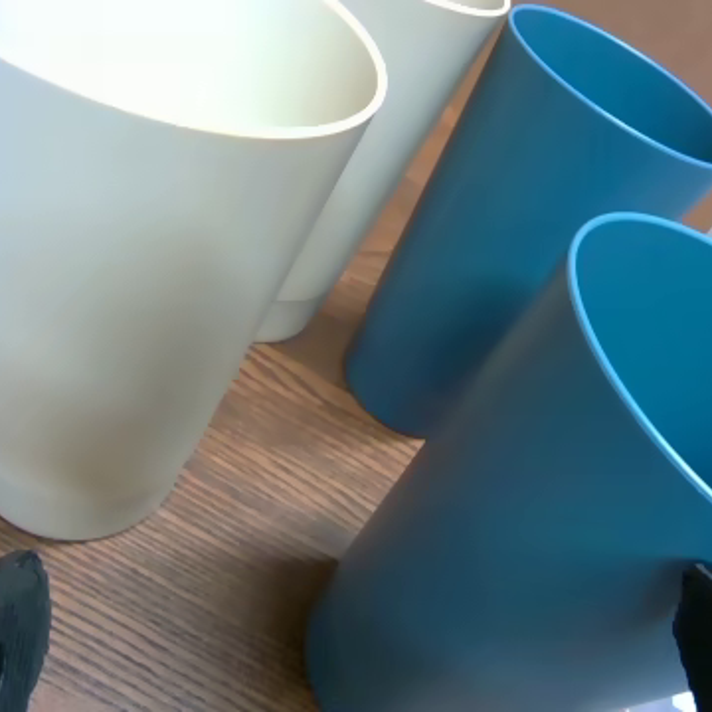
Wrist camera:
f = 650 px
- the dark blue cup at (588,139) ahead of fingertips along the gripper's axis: 12.8 centimetres
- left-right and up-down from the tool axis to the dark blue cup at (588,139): 6.5 centimetres right, then 4.7 centimetres up
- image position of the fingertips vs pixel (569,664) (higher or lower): higher
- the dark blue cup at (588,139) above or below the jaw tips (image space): above
